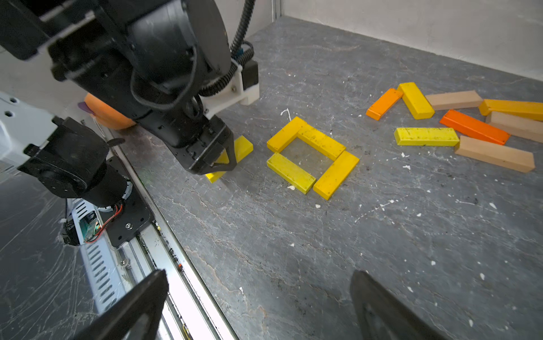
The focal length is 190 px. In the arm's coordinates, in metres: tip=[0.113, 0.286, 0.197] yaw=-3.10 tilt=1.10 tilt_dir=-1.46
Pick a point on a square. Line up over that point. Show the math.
Square: at (321, 143)
Where the gripper would land: (280, 303)
Gap right in the picture ≈ 0.090 m
Gap up in the picture ≈ 0.233 m
Picture right, in the arm's axes = (cos(yaw), sin(yaw)) = (cos(-3.10), sin(-3.10)) = (-0.999, -0.042)
Picture up, in the arm's axes = (-sin(yaw), cos(yaw)) = (0.042, -0.999)
Move = gap right × picture right + gap up × picture up = 0.090 × (-0.999, -0.042) + 0.233 × (0.042, -0.999) = (-0.080, -0.237) m
Target = tip + move = (0.113, 0.286) + (-0.080, -0.237) = (0.033, 0.049) m
Length of the move = √((-0.080)² + (-0.237)²) = 0.250 m
Lined up before moving (within 0.02 m)? 0.250 ≥ 0.02, so no
